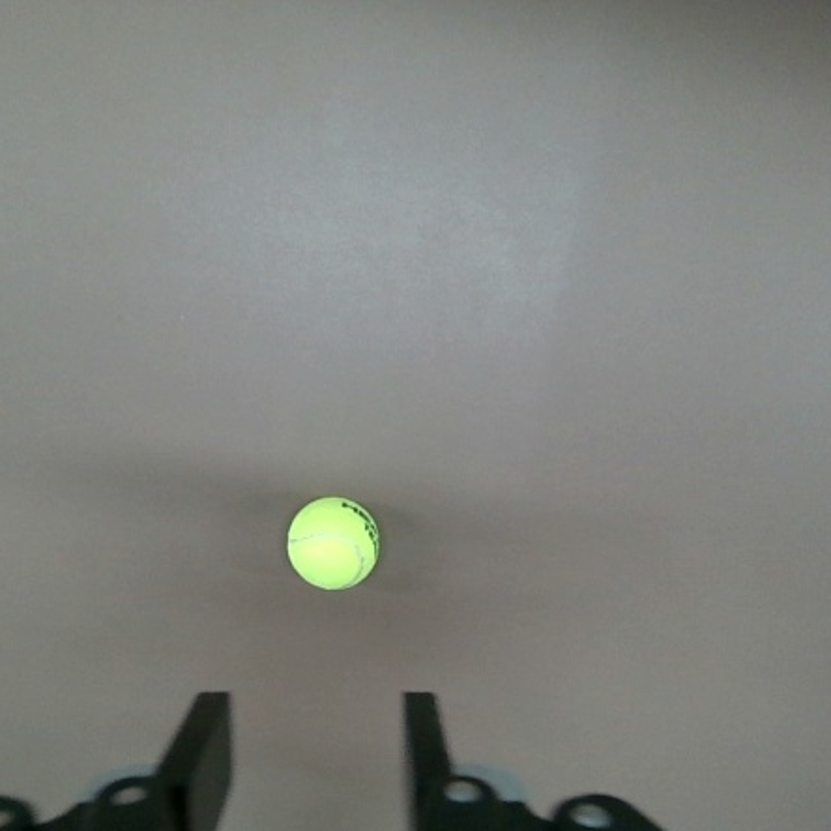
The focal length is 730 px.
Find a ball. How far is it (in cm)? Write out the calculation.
Location: (334, 545)
Edge pixels: (334, 496), (334, 590)
Size in pixels = 590 − 496 = 94 px
Real size ≈ 6.6 cm
Depth = focal length × real size / size in pixels = 730 × 6.6 / 94 = 51.3 cm
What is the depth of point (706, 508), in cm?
54.7
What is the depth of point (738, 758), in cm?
58.4
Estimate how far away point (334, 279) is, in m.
0.518
